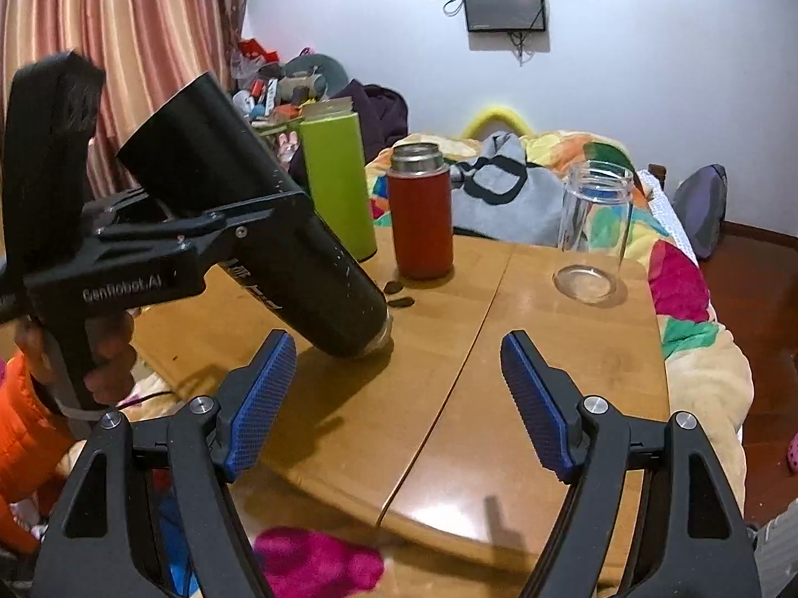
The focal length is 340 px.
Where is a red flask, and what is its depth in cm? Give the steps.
Pixel: (422, 215)
Endpoints: (390, 214), (451, 210)
Apparent span = sqrt((451 - 390)**2 + (214 - 210)**2) = 61 px
True span ~ 5.7 cm
Distance from the camera = focal length * true span / apparent span = 340 * 5.7 / 61 = 31.8 cm
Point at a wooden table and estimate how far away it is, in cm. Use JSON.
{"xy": [458, 353], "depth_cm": 24.6}
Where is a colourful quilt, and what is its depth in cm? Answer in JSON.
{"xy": [685, 281], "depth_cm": 39.6}
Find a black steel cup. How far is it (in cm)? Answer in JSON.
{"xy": [329, 294], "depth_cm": 19.3}
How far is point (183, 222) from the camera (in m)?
0.118
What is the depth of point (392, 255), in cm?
39.5
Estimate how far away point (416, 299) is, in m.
0.316
